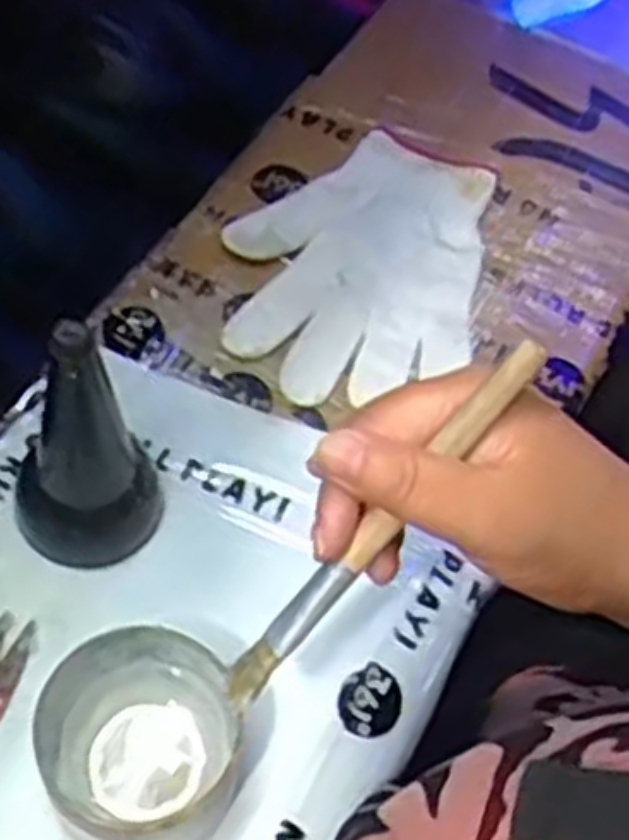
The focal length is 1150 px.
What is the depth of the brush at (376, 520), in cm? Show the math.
Edge pixels: (541, 344), (229, 699)
Physical size across the line of sight: about 15.2 cm
Size in pixels = sqrt((541 - 229)^2 + (699 - 344)^2) = 473 px
Distance = focal length * physical size / size in pixels = 1150 * 15.2 / 473 = 37.0 cm
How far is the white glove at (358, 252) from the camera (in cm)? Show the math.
Edge pixels: (369, 132), (369, 401)
Physical size across the line of sight: about 15.7 cm
Size in pixels = 401 - 132 = 269 px
Distance = focal length * physical size / size in pixels = 1150 * 15.7 / 269 = 67.1 cm
